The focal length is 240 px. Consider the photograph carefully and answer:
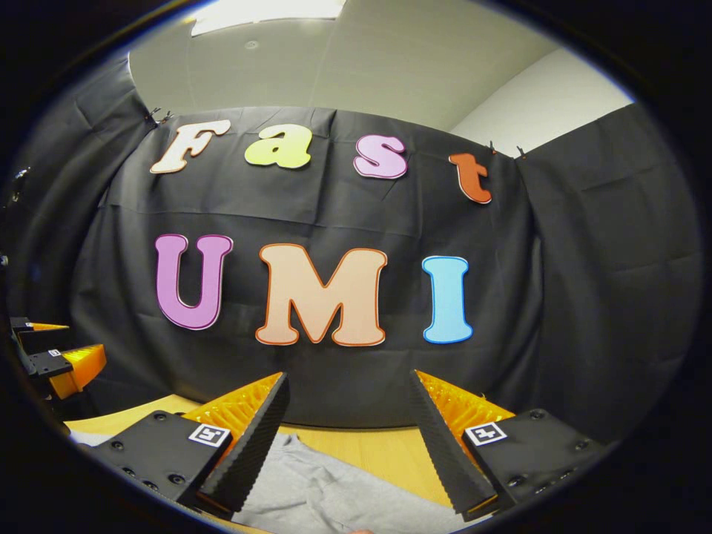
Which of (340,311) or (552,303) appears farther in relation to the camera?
(552,303)

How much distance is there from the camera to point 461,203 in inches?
35.14

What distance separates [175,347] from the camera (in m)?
0.529

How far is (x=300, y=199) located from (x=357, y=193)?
202mm

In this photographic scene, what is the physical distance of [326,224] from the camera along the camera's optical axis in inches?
29.21

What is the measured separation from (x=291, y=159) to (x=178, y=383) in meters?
0.977

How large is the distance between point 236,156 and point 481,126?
249.0 cm

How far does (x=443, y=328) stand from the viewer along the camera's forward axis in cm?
69.1

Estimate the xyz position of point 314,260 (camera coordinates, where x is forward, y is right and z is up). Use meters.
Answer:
(0.693, -0.121, 0.021)

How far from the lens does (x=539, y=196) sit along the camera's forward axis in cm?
93.1

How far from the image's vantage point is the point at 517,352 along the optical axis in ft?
2.265

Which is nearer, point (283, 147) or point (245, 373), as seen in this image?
point (245, 373)

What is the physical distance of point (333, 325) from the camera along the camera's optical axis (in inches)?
25.50

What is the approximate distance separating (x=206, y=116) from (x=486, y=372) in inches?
63.16

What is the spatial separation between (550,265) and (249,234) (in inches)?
47.51

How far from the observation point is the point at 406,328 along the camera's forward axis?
2.224 feet

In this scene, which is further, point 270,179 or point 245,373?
point 270,179

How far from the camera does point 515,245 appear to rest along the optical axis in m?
0.861

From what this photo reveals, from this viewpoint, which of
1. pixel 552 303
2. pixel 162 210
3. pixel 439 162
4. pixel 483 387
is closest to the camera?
pixel 162 210

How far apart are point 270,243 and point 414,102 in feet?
9.791

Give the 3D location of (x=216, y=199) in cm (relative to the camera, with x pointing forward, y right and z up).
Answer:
(64.2, -44.5, 25.0)

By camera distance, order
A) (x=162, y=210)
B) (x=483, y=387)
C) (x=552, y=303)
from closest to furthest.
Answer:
1. (x=162, y=210)
2. (x=483, y=387)
3. (x=552, y=303)

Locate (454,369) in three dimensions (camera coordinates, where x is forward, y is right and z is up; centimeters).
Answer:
(63.9, 31.1, -36.3)
